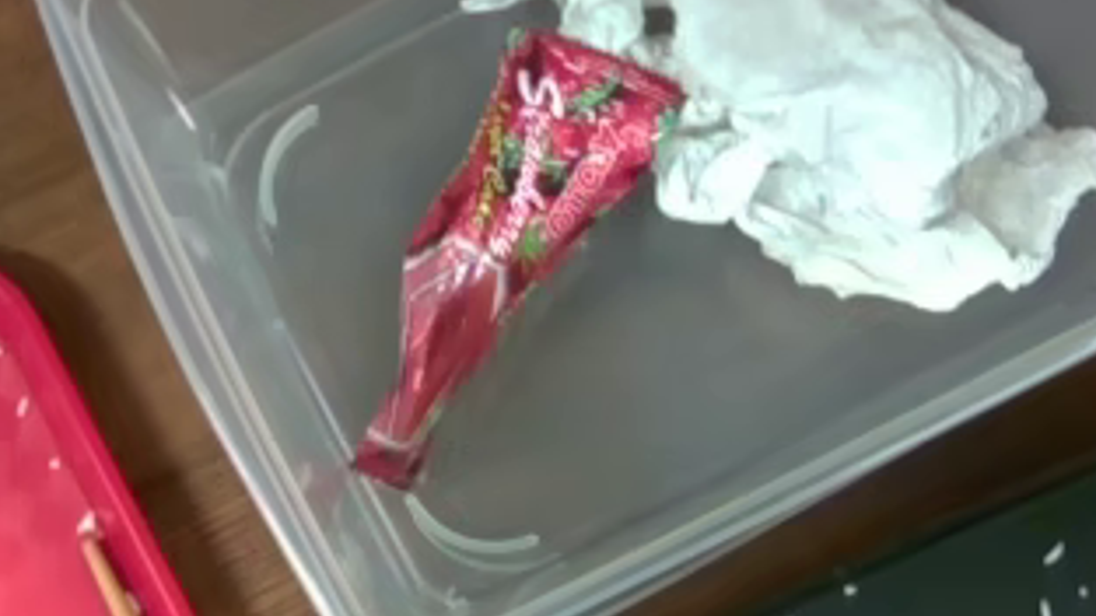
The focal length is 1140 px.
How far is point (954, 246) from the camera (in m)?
0.31
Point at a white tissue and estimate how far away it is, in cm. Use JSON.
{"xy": [863, 148], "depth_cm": 27.5}
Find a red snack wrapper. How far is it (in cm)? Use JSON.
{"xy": [583, 106], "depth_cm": 31.7}
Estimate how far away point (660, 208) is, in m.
0.32
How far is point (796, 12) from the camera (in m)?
0.28
